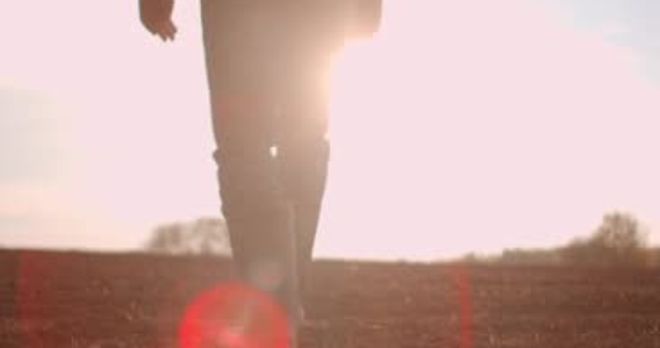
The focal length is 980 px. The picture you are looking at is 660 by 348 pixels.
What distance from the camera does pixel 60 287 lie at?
6.66m

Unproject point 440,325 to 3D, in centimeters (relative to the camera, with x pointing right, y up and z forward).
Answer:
(52, -71, 461)

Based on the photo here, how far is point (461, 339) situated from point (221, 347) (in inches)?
47.2

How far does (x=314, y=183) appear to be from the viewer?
3546 millimetres

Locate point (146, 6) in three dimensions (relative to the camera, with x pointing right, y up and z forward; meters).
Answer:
(-0.65, 0.59, 3.44)

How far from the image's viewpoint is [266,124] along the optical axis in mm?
3332

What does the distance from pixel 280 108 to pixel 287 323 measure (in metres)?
0.74

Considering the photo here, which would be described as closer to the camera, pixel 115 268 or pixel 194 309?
pixel 194 309

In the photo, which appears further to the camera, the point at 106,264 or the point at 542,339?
the point at 106,264

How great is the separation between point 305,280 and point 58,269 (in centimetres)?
492

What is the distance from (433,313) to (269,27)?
10.0 feet

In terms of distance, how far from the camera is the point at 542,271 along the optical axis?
33.5ft

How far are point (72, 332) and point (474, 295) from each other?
141 inches

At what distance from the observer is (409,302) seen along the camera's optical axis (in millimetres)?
6562

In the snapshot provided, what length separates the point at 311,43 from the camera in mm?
3414

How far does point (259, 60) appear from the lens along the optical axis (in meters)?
3.28

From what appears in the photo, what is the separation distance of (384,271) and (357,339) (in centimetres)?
547

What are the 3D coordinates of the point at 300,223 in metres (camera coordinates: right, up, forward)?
(-0.11, -0.18, 3.57)

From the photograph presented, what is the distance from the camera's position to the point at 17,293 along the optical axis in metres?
6.40

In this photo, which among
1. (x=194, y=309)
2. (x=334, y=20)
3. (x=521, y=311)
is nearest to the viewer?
(x=334, y=20)

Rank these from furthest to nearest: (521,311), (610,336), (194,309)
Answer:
(521,311) → (194,309) → (610,336)

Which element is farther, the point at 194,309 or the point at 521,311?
the point at 521,311

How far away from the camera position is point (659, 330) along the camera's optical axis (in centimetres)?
455
